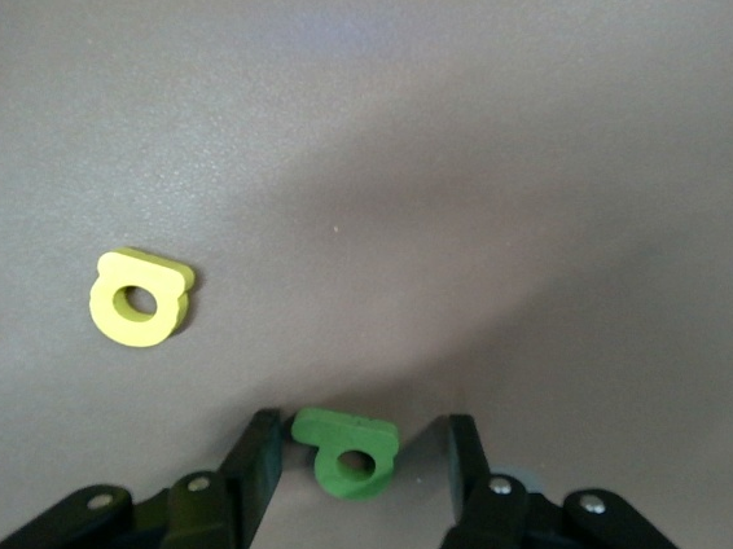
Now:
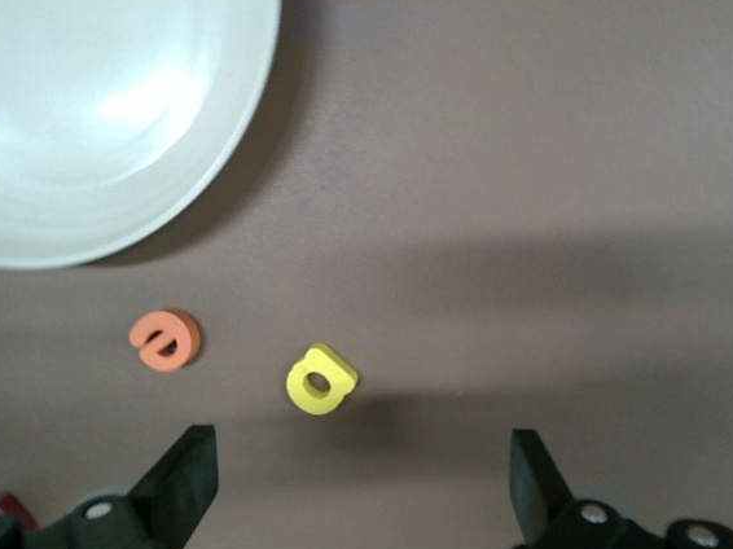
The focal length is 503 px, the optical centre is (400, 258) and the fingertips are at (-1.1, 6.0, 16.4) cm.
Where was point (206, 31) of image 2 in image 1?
out of view
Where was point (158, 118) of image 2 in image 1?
out of view
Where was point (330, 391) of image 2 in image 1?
[154, 307]
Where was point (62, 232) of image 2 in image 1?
out of view
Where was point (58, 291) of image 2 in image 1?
out of view
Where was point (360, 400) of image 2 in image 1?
[212, 323]
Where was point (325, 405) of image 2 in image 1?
[156, 330]
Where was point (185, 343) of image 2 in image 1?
out of view
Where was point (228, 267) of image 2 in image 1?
out of view
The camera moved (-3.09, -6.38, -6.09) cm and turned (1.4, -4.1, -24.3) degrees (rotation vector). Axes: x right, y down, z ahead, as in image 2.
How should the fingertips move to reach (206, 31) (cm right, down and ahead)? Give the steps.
In image 1: out of view, so can't triangulate
Depth ~ 19.0 cm
Right of the camera = (x - centre x) * depth / focal length = (206 - 400) * 19.0 / 503 = -7.3 cm
Down from the camera = (y - centre y) * depth / focal length = (31 - 258) * 19.0 / 503 = -8.6 cm
Offset = (right, down, depth) - fingertips = (-7.3, -8.6, 19.0) - (-1.1, 6.0, 16.4) = (-6.2, -14.6, 2.6) cm
If I closed now, would that point be between the fingertips? no
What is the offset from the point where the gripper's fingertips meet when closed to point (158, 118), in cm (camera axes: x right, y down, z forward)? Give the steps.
In image 1: out of view, so can't triangulate
Depth ~ 19.7 cm
Right of the camera = (x - centre x) * depth / focal length = (158 - 400) * 19.7 / 503 = -9.5 cm
Down from the camera = (y - centre y) * depth / focal length = (118 - 258) * 19.7 / 503 = -5.5 cm
Offset = (right, down, depth) - fingertips = (-9.5, -5.5, 19.7) - (-1.1, 6.0, 16.4) = (-8.4, -11.5, 3.3) cm
If I closed now, would that point be between the fingertips? no
